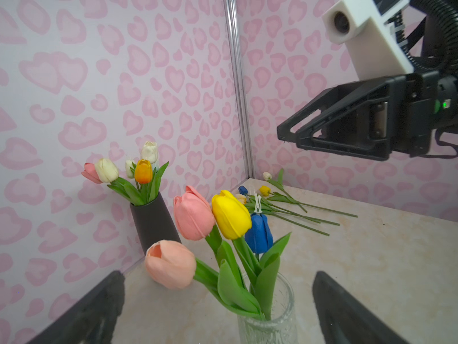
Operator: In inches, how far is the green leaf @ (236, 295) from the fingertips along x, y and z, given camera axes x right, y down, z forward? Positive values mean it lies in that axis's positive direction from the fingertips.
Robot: 0.8, 2.2, 3.3
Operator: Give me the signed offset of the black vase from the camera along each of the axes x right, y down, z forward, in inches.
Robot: -5.4, 4.7, 17.3
